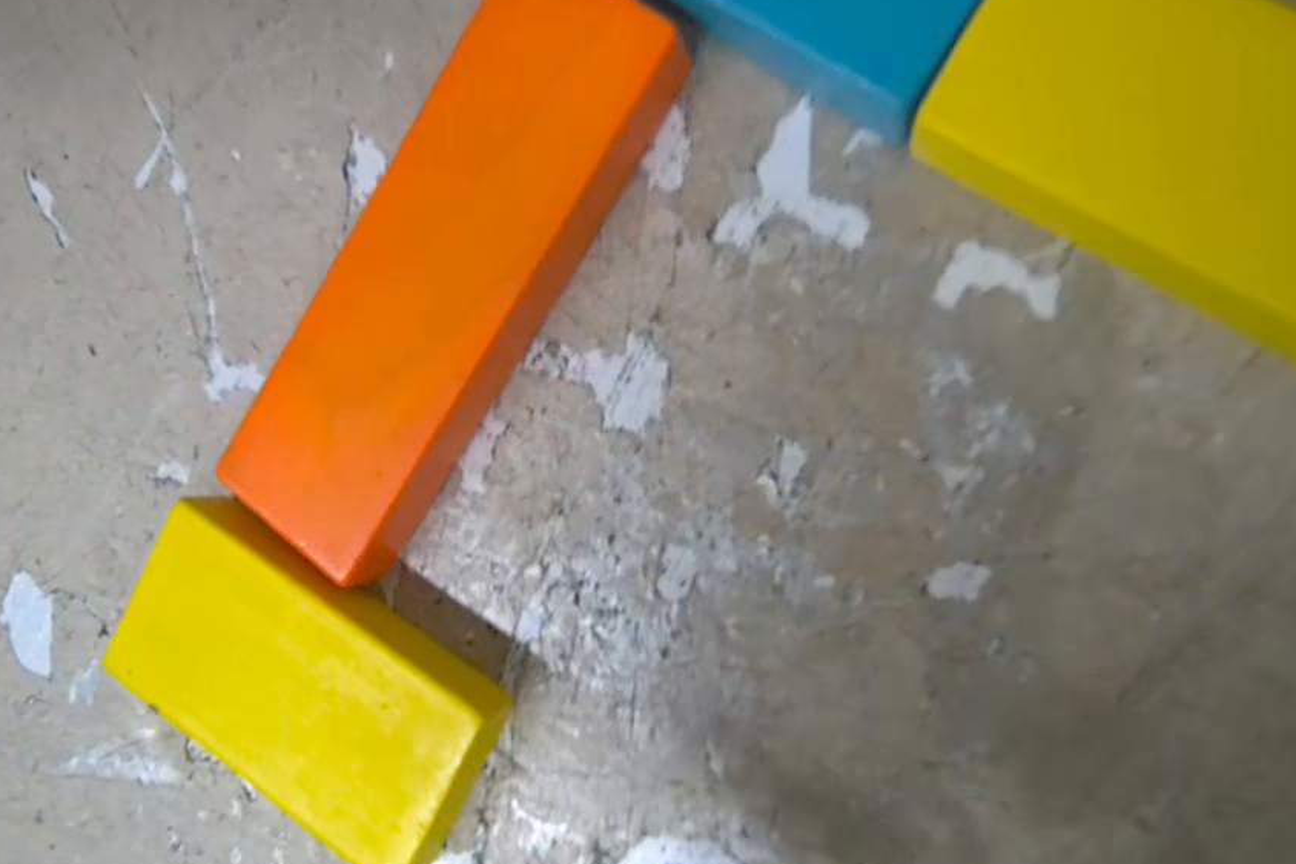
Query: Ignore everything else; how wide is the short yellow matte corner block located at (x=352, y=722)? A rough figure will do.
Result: 3 centimetres
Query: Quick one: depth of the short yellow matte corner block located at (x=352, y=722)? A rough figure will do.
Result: 15 centimetres
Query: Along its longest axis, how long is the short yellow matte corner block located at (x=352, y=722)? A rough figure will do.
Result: 6 centimetres
